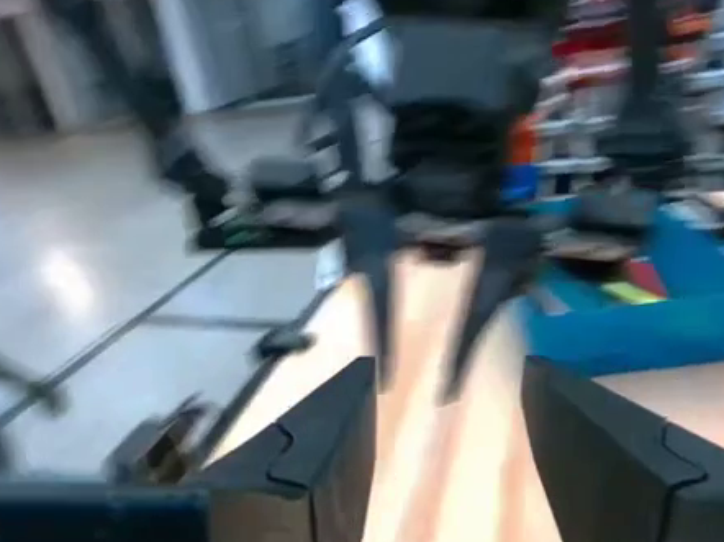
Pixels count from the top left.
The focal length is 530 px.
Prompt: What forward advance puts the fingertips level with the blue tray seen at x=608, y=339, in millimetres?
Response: About 267 mm, forward only.

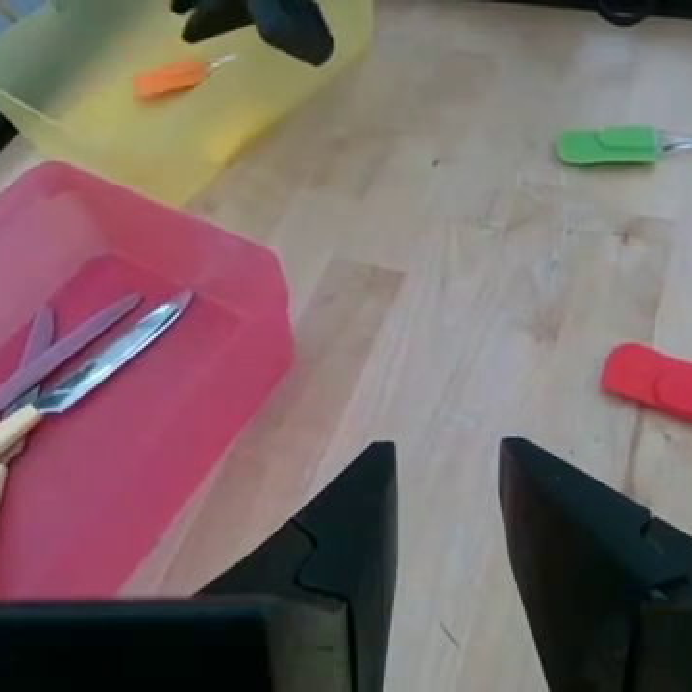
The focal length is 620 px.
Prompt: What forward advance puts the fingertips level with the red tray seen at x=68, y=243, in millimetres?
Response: About 289 mm, forward only.

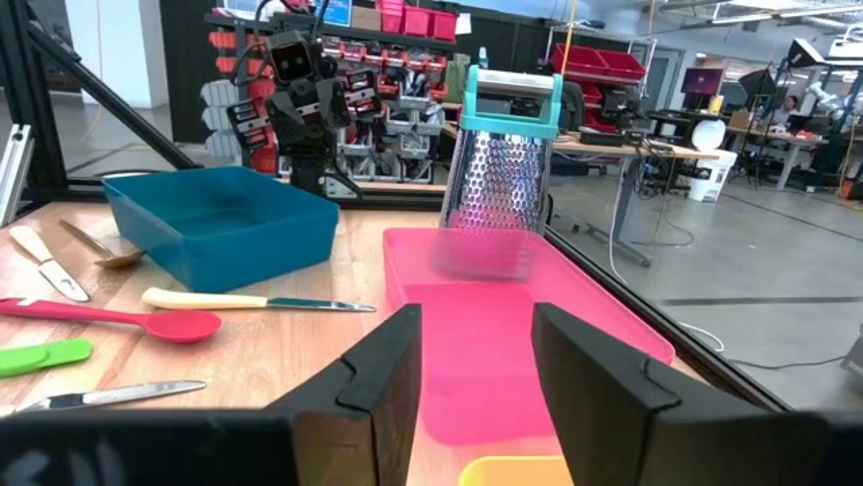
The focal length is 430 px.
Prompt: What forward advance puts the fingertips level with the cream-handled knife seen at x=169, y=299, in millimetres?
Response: About 259 mm, forward only.

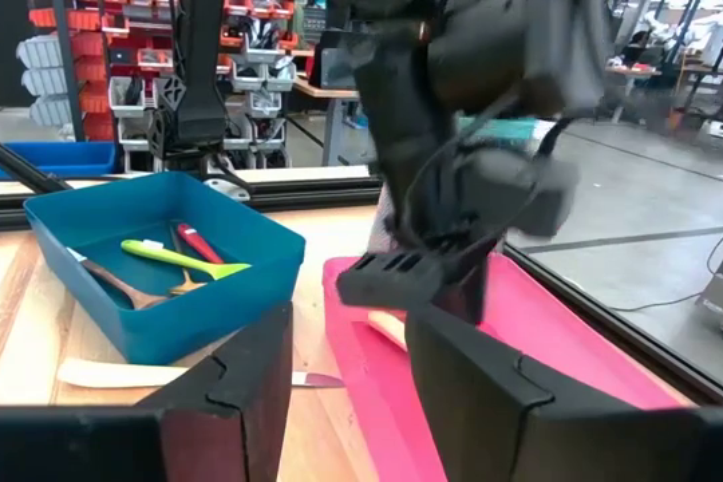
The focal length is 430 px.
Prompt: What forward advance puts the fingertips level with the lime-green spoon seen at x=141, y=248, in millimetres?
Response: About 346 mm, forward only.

